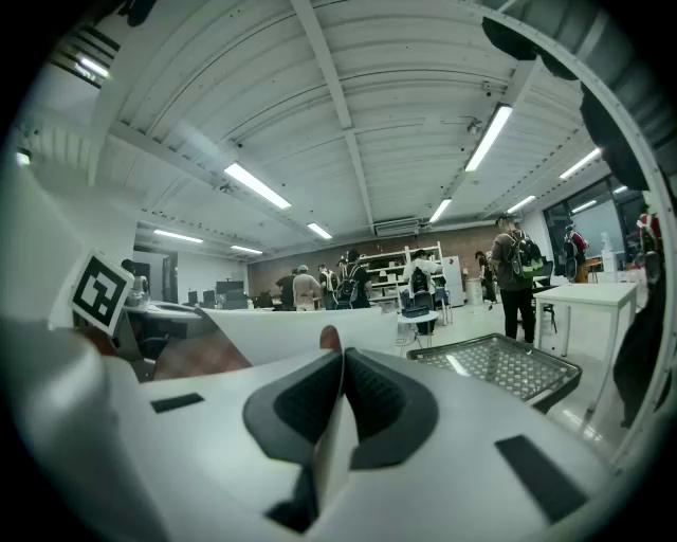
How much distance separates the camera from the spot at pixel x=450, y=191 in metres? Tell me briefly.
About 2.67m from the camera.

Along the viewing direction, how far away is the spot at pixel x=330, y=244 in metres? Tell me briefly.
Somewhere near 4.63m.

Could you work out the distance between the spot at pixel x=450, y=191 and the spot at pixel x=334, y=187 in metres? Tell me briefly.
Roughly 2.32m in a straight line.

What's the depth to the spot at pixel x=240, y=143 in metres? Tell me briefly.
Estimated at 1.34m.

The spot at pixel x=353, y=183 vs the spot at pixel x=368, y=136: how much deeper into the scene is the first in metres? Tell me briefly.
Around 0.95m, I think.

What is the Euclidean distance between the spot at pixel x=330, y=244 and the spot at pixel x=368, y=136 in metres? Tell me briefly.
Estimated: 3.25m.

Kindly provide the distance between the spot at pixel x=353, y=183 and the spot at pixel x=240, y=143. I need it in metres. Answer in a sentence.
That's roughly 1.79m.

